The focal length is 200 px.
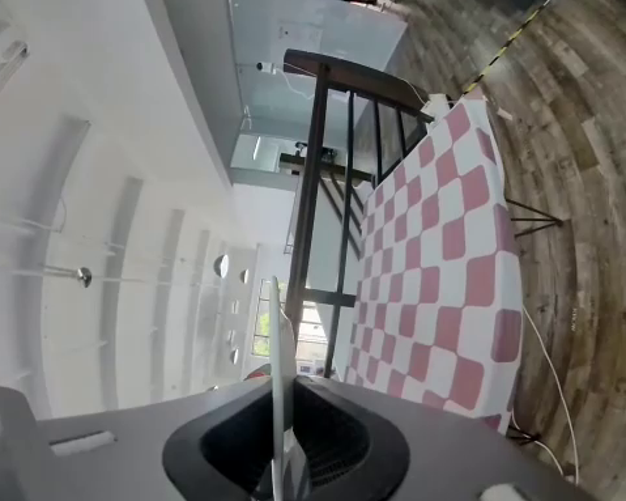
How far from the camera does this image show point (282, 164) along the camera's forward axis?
2538 mm

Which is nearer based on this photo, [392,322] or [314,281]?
[392,322]

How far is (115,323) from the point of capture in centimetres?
208.8

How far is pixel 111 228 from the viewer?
2.170 m

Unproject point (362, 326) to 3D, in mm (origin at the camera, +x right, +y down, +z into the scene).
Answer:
(191, 280, 706)

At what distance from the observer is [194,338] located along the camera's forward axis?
4409 millimetres

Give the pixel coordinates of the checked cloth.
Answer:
[450,264]

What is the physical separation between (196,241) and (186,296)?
1471 millimetres

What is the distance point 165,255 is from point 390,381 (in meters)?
4.627

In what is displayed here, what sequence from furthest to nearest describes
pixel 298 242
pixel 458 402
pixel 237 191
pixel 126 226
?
pixel 237 191
pixel 126 226
pixel 298 242
pixel 458 402

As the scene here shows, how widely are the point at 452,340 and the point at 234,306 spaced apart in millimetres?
5966

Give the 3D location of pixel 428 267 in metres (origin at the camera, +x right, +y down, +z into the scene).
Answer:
(0.274, 0.035, 0.445)

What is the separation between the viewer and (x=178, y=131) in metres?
1.814

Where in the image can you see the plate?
[275, 369]

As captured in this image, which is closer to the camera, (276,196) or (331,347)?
(331,347)

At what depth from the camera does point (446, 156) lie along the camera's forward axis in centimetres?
42.3

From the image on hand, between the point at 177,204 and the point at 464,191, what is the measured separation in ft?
15.774

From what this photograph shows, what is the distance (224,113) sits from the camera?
2780 millimetres

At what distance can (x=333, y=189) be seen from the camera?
8.840ft
